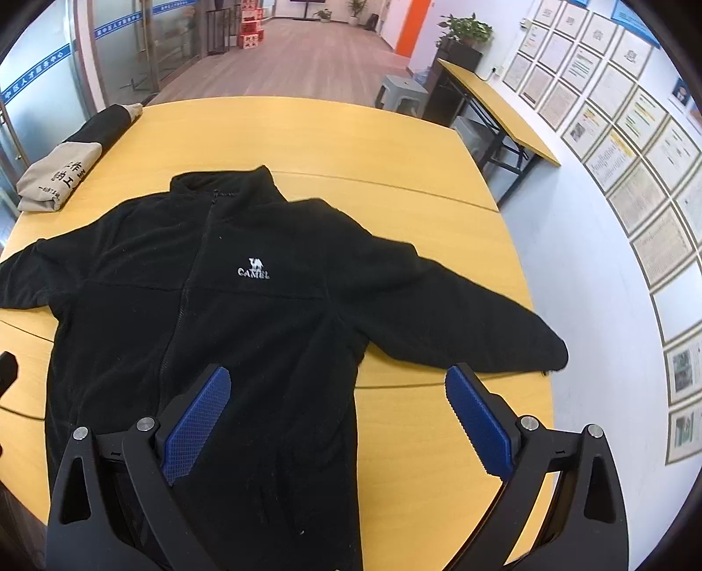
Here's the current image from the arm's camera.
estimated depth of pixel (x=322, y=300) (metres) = 0.385
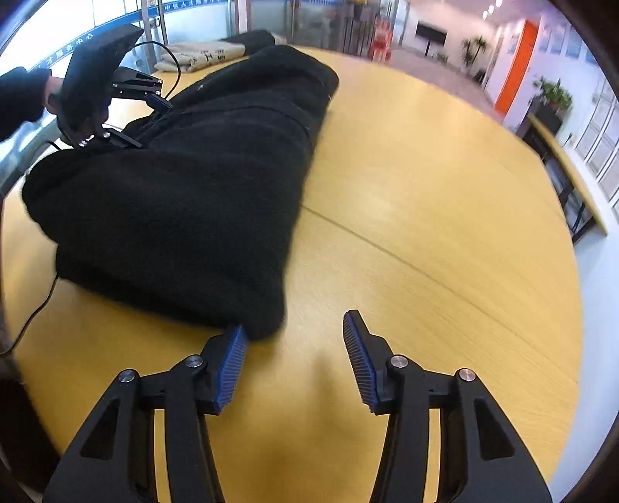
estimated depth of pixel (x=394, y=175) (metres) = 0.238
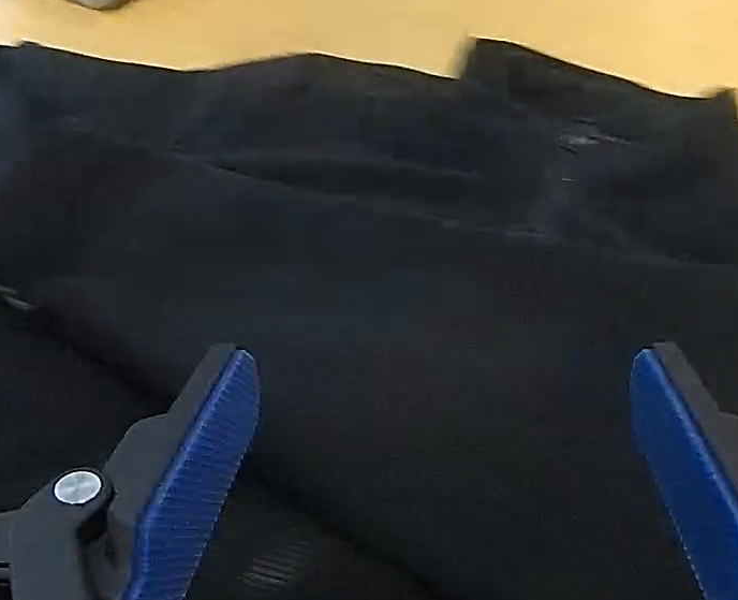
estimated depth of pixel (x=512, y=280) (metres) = 0.315
